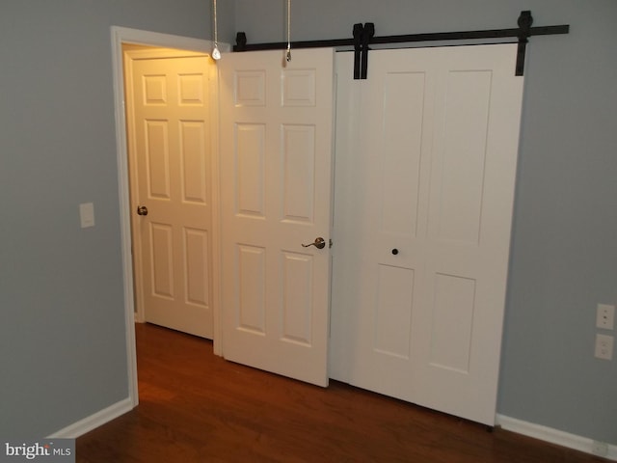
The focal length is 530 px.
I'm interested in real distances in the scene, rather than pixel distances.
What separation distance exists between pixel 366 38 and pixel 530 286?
1.52m

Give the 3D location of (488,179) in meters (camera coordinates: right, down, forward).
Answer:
(0.88, -0.25, 2.62)

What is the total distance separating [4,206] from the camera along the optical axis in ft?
7.34

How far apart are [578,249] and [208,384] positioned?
219 cm

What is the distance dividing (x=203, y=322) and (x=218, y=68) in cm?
178

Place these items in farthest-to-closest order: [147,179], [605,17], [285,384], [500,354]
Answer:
[147,179] → [285,384] → [500,354] → [605,17]

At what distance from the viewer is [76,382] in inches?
105

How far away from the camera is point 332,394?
3131 mm

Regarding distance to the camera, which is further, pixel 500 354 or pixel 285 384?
pixel 285 384

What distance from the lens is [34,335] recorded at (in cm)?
244

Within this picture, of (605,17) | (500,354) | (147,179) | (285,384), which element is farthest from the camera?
(147,179)

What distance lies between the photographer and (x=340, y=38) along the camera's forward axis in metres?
2.92

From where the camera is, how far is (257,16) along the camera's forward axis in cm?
319

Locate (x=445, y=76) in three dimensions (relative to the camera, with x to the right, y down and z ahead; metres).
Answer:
(0.68, -0.76, 2.63)

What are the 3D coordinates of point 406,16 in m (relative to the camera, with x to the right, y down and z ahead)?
(0.50, -1.10, 2.73)

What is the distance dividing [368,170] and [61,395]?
1.93 m

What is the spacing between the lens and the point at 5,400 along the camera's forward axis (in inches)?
93.0

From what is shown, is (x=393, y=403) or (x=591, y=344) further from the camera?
(x=393, y=403)

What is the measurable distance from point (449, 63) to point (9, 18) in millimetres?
1962

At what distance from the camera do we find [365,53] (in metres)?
2.81

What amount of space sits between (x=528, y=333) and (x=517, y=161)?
867mm

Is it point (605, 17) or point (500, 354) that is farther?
point (500, 354)

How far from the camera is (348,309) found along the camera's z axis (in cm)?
313
